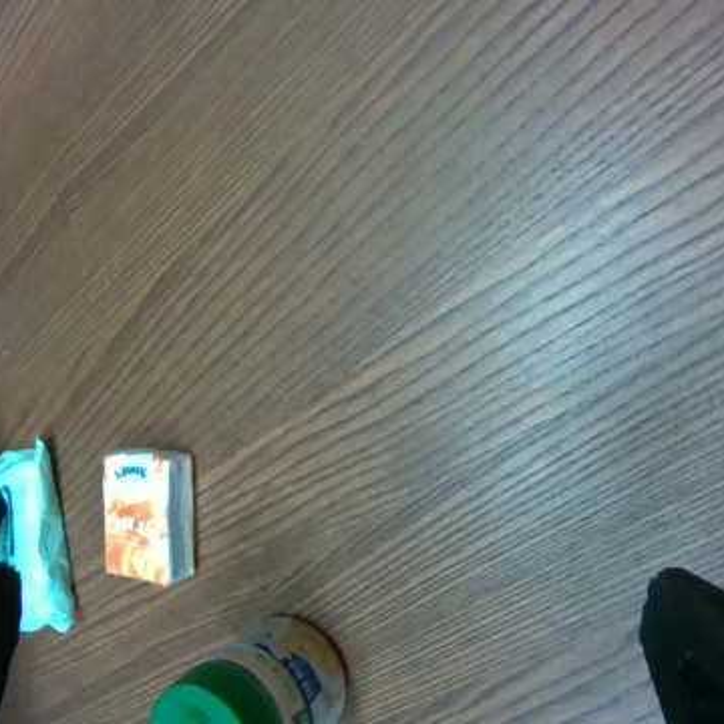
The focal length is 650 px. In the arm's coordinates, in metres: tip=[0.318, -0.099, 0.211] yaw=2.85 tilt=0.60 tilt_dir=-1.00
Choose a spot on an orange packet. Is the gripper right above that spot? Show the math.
Orange packet: at (149, 546)
Going straight down, the gripper lands at: (566, 416)
Offset right in the image: about -0.227 m
Offset up in the image: about -0.090 m
Image right, in the arm's axes = (cos(yaw), sin(yaw)) = (cos(2.85), sin(2.85)) = (-0.958, 0.287)
Image up, in the arm's axes = (-sin(yaw), cos(yaw)) = (-0.287, -0.958)
Move = offset right * image right + offset up * image up = -0.227 * (-0.958, 0.287) + (-0.090) * (-0.287, -0.958) = (0.243, 0.021) m
Goal = tip + move = (0.318, -0.099) + (0.243, 0.021) = (0.561, -0.078) m
Distance to move = sqrt(0.243^2 + 0.021^2) = 0.244 m
Lined up (within 0.02 m)? 0.244 >= 0.02, so no
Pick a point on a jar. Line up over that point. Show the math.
Jar: at (270, 682)
Going straight down, the gripper lands at: (566, 416)
Offset right in the image: about -0.122 m
Offset up in the image: about -0.130 m
Image right, in the arm's axes = (cos(yaw), sin(yaw)) = (cos(2.85), sin(2.85)) = (-0.958, 0.287)
Image up, in the arm's axes = (-sin(yaw), cos(yaw)) = (-0.287, -0.958)
Move = offset right * image right + offset up * image up = -0.122 * (-0.958, 0.287) + (-0.130) * (-0.287, -0.958) = (0.154, 0.090) m
Goal = tip + move = (0.318, -0.099) + (0.154, 0.090) = (0.472, -0.009) m
Distance to move = sqrt(0.154^2 + 0.090^2) = 0.178 m
Lined up before moving (within 0.02 m)? 0.178 >= 0.02, so no
